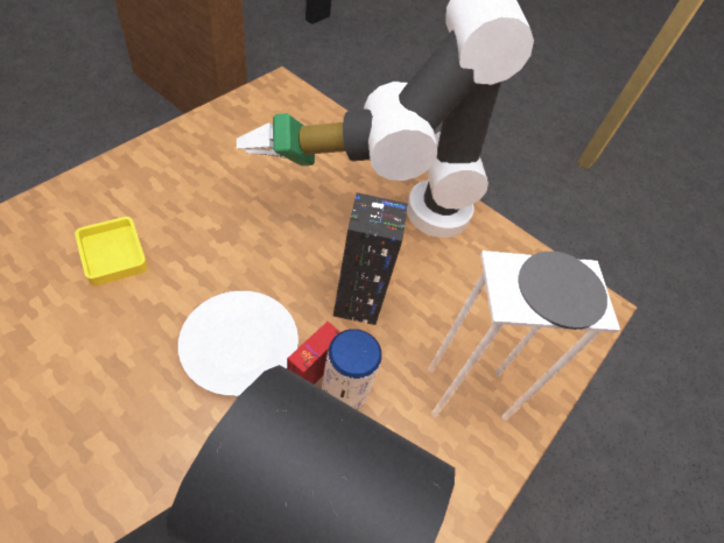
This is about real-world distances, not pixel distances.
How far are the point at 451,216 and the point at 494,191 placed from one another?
1.28 m

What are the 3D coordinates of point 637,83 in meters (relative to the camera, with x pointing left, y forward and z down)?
(-1.027, 1.906, -0.703)

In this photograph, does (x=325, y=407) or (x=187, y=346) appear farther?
(x=187, y=346)

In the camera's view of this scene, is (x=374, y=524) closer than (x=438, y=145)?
Yes

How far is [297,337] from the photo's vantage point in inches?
28.95

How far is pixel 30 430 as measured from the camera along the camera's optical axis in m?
0.63

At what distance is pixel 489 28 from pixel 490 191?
1533 mm

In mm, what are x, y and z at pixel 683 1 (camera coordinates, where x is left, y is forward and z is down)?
(-1053, 1672, -884)

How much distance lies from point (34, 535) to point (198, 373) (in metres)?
0.24

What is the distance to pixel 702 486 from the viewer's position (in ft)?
4.86

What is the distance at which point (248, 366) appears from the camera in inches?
28.01

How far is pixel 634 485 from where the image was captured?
57.31 inches

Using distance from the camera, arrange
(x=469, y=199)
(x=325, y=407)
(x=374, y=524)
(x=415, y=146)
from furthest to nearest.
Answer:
(x=469, y=199) > (x=415, y=146) > (x=325, y=407) > (x=374, y=524)

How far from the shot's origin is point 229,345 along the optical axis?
72.6 centimetres

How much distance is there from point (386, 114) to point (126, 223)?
45.6 cm

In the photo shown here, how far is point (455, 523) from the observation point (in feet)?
2.08

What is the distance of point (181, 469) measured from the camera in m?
0.63

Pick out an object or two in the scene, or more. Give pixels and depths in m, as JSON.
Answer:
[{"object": "plate", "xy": [236, 340], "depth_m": 0.731}, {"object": "box", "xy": [368, 256], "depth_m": 0.649}, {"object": "tray", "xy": [110, 251], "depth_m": 0.791}, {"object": "can", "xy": [351, 366], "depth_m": 0.604}]
